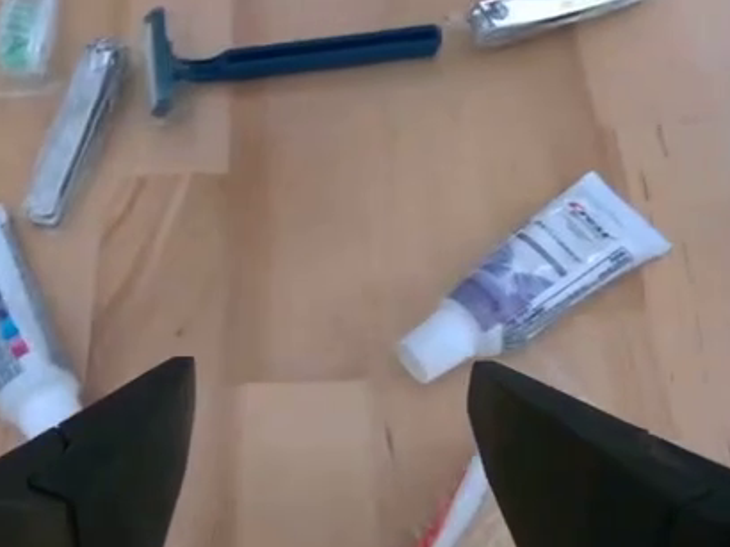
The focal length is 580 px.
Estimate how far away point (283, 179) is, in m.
0.21
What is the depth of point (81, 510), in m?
0.06
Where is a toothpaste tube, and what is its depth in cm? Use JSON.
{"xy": [543, 278], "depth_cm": 17.5}
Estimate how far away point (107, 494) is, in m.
0.07
